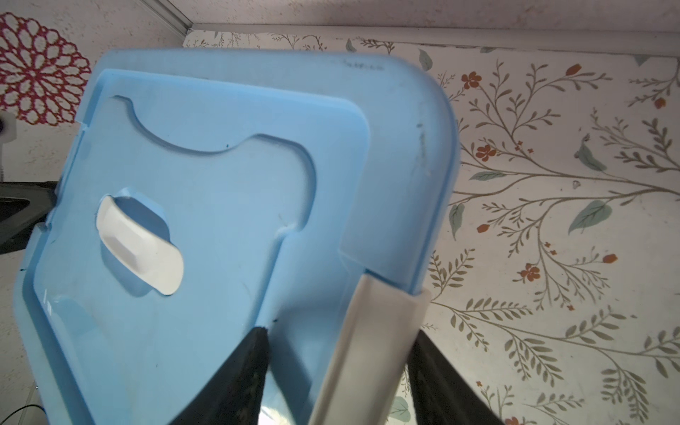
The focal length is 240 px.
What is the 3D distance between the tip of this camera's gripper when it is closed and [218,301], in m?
0.057

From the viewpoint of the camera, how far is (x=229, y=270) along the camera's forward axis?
10.9 cm

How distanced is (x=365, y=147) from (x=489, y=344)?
0.705 ft

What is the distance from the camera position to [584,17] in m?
0.222

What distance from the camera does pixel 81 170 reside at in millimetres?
197

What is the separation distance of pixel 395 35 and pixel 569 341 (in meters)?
0.342

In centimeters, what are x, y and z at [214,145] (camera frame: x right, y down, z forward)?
(-6.5, -3.0, 12.6)

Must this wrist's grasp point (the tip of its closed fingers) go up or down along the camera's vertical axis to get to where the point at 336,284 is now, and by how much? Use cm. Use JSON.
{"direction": "up", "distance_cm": 2.6}

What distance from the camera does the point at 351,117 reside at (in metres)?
0.087

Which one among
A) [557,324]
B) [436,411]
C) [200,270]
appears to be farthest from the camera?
[557,324]

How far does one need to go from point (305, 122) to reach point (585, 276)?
24.0 centimetres

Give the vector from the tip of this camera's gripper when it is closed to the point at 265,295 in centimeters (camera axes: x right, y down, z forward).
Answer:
(-2.8, -1.7, 0.2)

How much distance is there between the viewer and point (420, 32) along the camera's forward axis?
293 millimetres

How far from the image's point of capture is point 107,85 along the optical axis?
201 mm

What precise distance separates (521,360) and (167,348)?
0.253 m

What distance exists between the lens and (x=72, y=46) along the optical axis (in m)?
0.463

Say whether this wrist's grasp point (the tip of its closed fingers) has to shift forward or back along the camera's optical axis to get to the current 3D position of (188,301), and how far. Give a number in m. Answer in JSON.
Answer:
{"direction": "forward", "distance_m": 0.027}

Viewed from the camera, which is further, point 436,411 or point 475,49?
point 475,49

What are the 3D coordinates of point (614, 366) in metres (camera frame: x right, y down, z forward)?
(0.199, 0.108, 0.171)

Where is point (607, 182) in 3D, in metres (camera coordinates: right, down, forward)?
(0.215, -0.018, 0.189)

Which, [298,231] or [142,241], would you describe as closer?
[298,231]

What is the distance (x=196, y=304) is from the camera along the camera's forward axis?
0.388 feet

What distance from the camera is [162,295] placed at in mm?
132

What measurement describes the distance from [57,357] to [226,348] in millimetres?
180

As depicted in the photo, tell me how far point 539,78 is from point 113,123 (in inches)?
14.45

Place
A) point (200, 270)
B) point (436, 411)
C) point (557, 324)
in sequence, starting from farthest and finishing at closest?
1. point (557, 324)
2. point (200, 270)
3. point (436, 411)
